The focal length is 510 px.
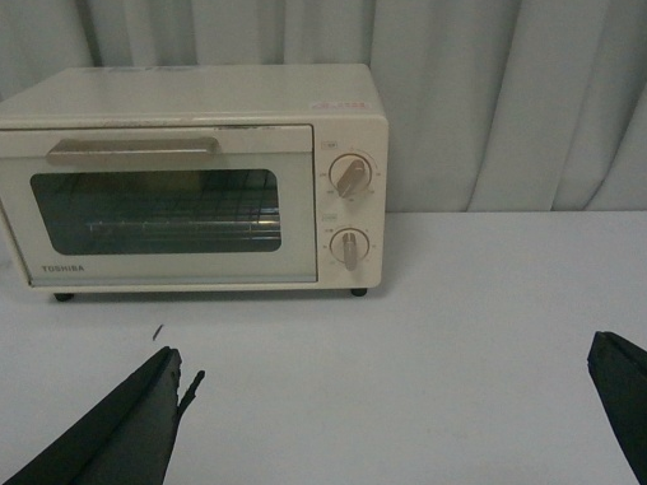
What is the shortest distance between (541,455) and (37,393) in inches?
15.54

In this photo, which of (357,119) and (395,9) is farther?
(395,9)

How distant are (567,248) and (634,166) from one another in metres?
0.12

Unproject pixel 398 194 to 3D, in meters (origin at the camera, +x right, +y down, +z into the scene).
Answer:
(0.089, -0.058, 0.605)

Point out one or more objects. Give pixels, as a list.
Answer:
- oven [177, 180]

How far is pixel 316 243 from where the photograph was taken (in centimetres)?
45.0

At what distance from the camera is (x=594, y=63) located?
20.72 inches

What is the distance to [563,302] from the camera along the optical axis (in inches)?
20.29

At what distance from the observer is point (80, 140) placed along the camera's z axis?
0.40 m

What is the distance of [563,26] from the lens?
1.608 feet

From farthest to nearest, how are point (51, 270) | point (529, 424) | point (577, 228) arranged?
point (577, 228)
point (51, 270)
point (529, 424)

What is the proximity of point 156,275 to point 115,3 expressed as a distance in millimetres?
281

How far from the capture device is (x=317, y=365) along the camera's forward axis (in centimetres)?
44.1

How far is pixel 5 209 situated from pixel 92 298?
13.2cm

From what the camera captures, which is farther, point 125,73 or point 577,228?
point 577,228

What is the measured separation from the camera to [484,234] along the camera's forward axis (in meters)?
0.64

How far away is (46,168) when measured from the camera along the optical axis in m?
0.42

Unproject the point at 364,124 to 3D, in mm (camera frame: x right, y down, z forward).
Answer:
(32, -92, 393)
